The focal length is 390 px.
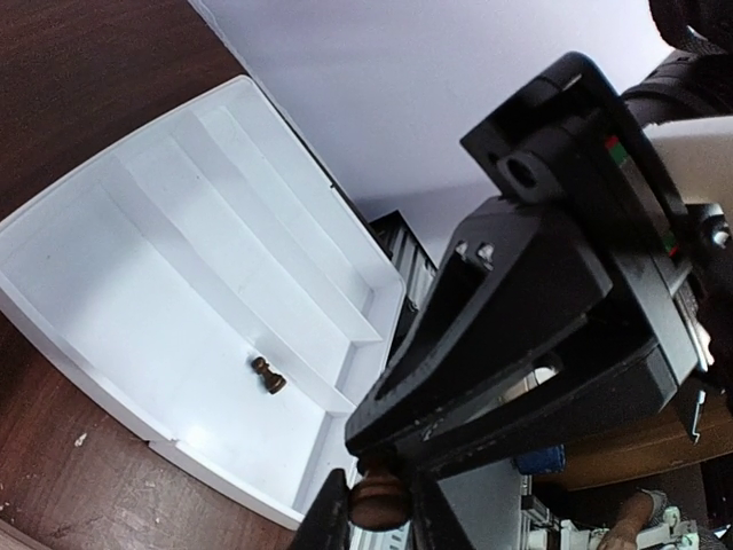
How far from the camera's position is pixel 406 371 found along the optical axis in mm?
107

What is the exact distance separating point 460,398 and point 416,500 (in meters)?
0.025

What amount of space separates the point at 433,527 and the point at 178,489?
195 mm

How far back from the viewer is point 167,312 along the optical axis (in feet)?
0.729

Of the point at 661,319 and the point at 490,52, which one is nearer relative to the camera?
the point at 661,319

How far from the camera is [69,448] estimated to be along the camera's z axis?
146mm

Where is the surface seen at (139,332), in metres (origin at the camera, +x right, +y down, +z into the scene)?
(-0.143, 0.028, 0.202)

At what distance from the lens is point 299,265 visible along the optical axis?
0.322 m

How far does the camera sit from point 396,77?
16.02 inches

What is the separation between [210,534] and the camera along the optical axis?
0.633 ft

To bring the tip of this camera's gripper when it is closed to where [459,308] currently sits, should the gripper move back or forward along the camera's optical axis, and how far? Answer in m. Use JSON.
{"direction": "forward", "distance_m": 0.021}

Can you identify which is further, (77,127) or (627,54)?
(627,54)

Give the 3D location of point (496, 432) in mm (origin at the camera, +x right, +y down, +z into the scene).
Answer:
(28, 35, 84)

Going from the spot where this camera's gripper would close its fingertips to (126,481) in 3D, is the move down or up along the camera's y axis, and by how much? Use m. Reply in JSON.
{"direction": "down", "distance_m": 0.056}

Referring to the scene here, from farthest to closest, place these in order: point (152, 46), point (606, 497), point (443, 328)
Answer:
point (606, 497) → point (152, 46) → point (443, 328)

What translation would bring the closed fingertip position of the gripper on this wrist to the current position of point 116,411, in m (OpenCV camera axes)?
(-0.137, 0.013, 0.070)

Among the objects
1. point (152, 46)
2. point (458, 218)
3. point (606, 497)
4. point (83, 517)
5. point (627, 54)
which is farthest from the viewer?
point (606, 497)

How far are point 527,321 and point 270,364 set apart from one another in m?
0.238

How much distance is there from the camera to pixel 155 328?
212mm

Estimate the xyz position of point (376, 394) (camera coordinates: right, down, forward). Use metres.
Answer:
(0.000, 0.030, 0.104)

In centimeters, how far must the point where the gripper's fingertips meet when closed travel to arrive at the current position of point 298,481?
20.2

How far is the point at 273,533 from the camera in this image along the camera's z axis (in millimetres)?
229

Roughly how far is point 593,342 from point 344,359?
0.284m

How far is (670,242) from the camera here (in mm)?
70

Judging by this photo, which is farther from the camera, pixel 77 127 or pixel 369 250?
pixel 369 250

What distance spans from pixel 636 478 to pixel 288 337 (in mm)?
3101

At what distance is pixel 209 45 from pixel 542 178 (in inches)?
15.67
